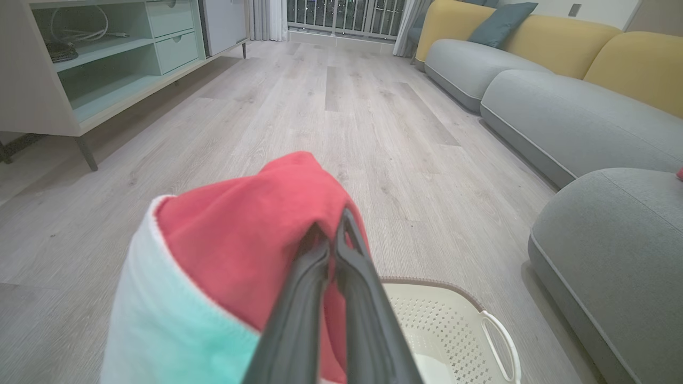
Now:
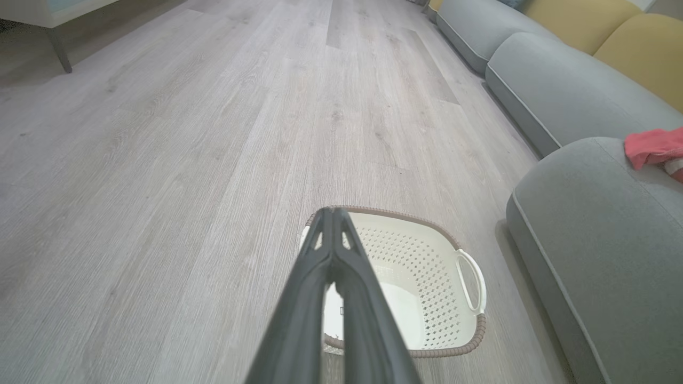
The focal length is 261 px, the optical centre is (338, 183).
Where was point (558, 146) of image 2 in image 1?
[569, 175]
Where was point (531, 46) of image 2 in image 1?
[519, 82]
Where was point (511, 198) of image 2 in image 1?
[530, 239]
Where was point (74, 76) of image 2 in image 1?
[100, 173]
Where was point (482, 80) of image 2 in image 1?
[479, 117]
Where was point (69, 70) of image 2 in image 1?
[95, 168]
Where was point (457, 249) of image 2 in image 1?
[480, 311]
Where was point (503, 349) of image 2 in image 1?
out of view
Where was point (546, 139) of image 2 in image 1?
[555, 168]
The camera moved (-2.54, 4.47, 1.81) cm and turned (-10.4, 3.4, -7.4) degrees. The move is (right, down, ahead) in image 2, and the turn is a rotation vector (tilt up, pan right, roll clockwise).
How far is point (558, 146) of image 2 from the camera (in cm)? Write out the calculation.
In image 1: (569, 175)
Lens distortion: too large to triangulate
Estimated depth ≈ 103.6 cm
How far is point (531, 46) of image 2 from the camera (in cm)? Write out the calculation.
In image 1: (519, 82)
Lens distortion: too large to triangulate
Estimated depth ≈ 132.7 cm
